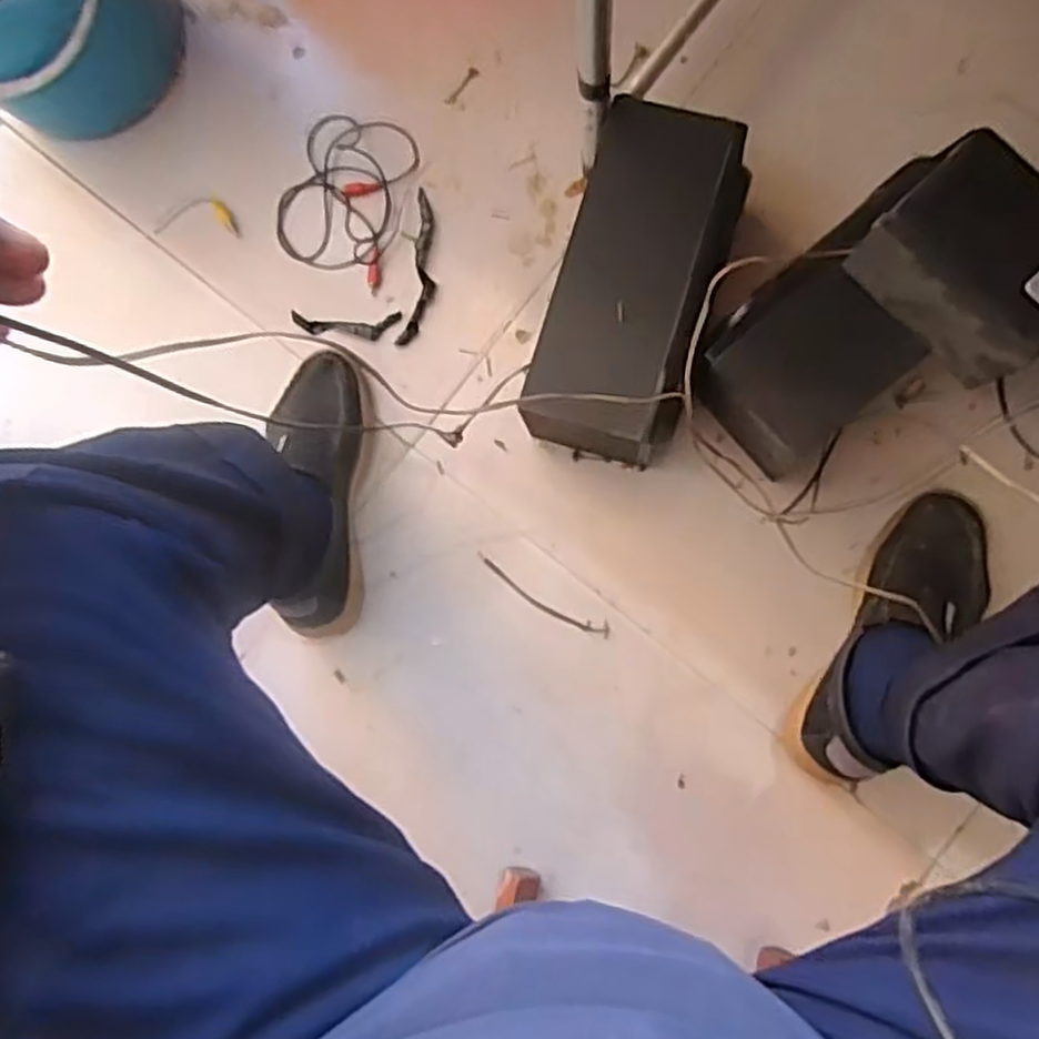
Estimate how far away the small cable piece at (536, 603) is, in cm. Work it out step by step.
Endpoints: (483, 564), (609, 634)
Physical size: about 13.6 cm
Apparent size = sqrt((609 - 483)^2 + (634 - 564)^2) = 144 px
Focal length: about 840 px
Depth = focal length * physical size / apparent size = 840 * 13.6 / 144 = 79.3 cm
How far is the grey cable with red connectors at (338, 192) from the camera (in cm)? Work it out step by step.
Endpoints: (371, 119), (321, 271)
Physical size: about 16.1 cm
Apparent size = sqrt((371 - 321)^2 + (271 - 119)^2) = 160 px
Depth = focal length * physical size / apparent size = 840 * 16.1 / 160 = 84.5 cm
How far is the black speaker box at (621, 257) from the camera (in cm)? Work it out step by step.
Endpoints: (689, 111), (586, 452)
Physical size: about 30.9 cm
Apparent size = sqrt((689 - 586)^2 + (452 - 111)^2) = 356 px
Depth = focal length * physical size / apparent size = 840 * 30.9 / 356 = 72.9 cm
